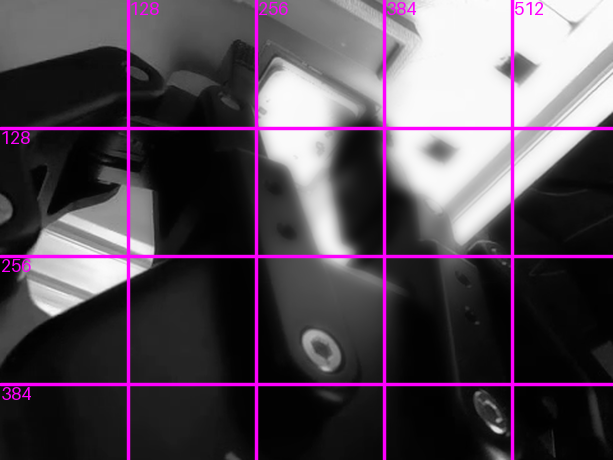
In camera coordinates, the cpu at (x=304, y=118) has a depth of 15.0 cm.
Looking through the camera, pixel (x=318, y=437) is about 6.7 cm away.
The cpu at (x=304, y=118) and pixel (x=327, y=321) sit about 8.9 cm from each other.
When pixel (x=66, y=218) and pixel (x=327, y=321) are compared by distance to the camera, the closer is pixel (x=327, y=321).
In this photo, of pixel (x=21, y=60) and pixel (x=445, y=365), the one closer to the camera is pixel (x=445, y=365).
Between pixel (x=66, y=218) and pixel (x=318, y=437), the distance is 19.1 cm.
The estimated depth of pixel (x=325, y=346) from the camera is 7.0 cm.
